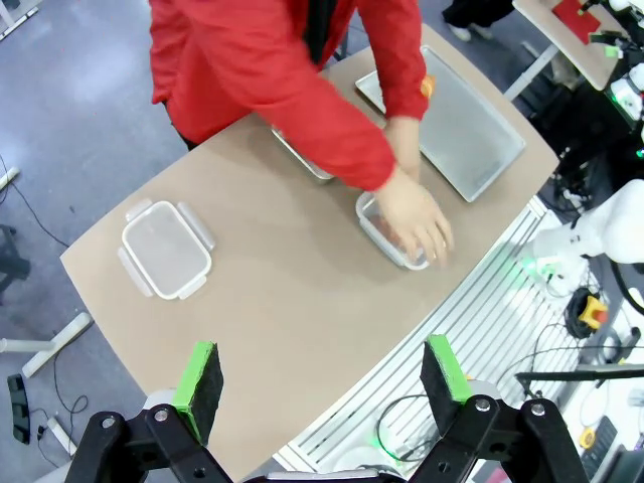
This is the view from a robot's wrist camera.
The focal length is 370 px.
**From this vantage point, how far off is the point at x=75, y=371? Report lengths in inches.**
53.2 inches or so.

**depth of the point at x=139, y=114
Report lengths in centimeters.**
Estimated at 169.5 centimeters.

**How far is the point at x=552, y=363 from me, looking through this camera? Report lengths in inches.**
The depth is 35.4 inches.

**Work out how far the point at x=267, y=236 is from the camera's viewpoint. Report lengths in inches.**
About 28.6 inches from the camera.

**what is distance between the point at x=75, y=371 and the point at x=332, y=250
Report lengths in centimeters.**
That's roughly 143.1 centimeters.

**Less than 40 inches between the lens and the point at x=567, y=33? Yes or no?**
No.

